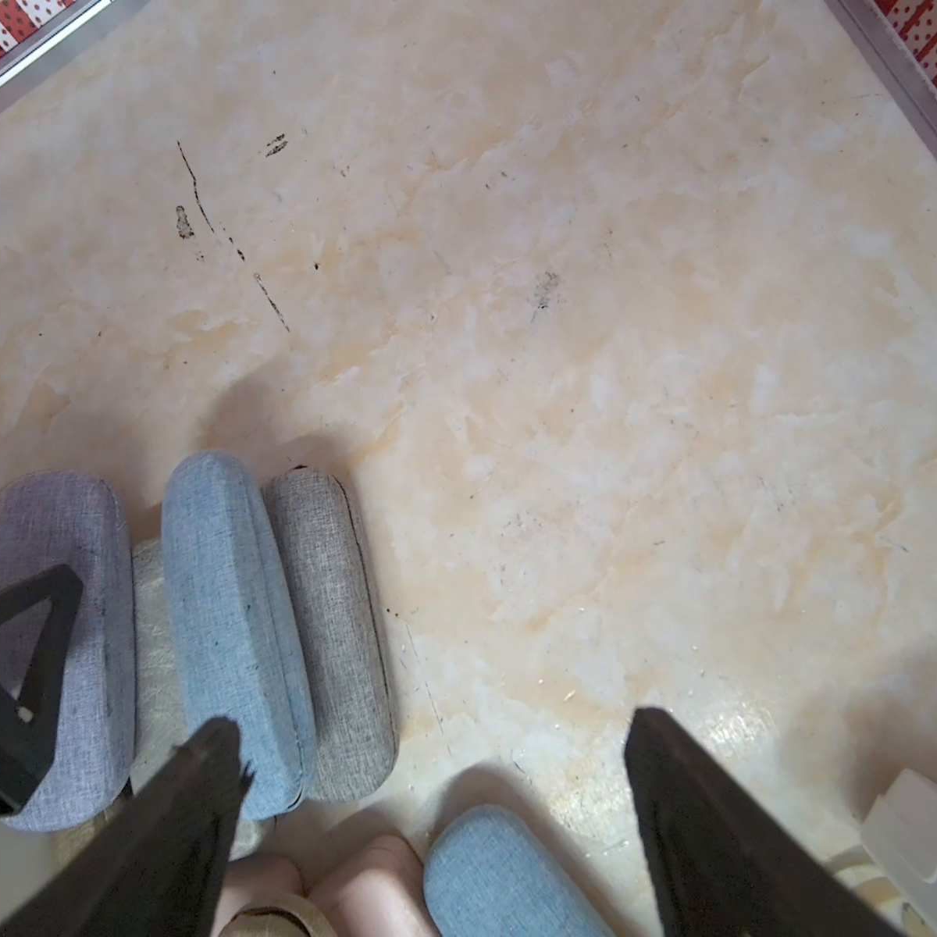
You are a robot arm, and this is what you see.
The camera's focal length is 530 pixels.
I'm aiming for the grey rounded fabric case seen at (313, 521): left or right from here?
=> Left
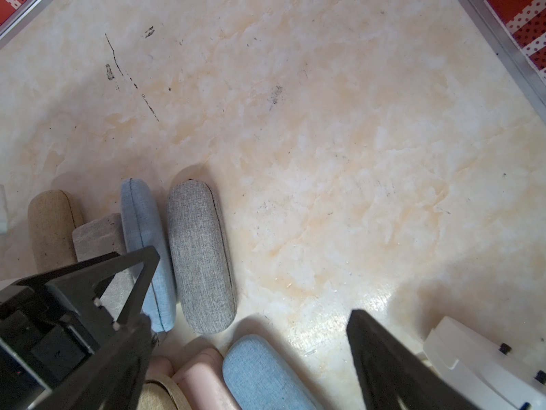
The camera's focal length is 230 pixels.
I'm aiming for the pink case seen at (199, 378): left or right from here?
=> Left
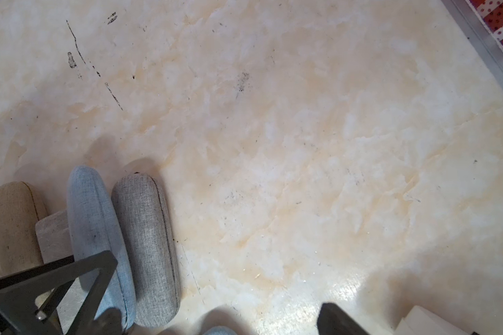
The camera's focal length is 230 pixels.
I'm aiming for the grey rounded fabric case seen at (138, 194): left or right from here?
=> Left
